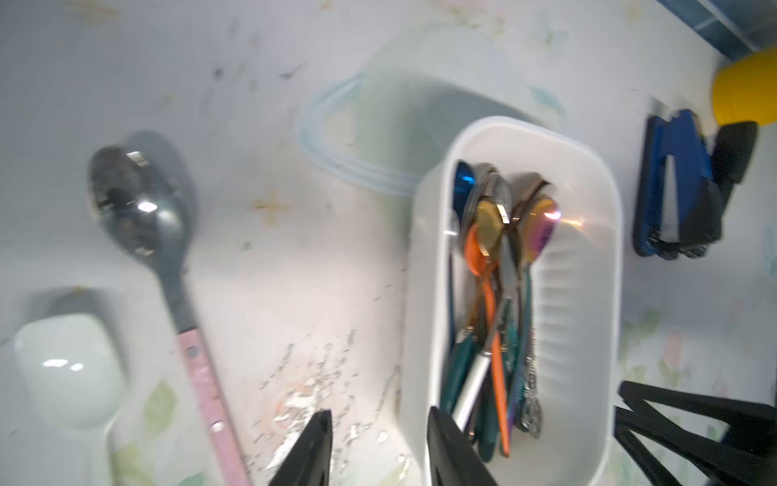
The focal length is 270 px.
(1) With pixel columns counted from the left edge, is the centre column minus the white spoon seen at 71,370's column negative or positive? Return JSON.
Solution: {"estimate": "positive"}
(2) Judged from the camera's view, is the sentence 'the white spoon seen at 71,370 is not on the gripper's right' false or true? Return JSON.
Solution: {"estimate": "true"}
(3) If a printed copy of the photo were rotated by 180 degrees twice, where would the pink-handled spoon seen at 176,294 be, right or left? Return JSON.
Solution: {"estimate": "left"}
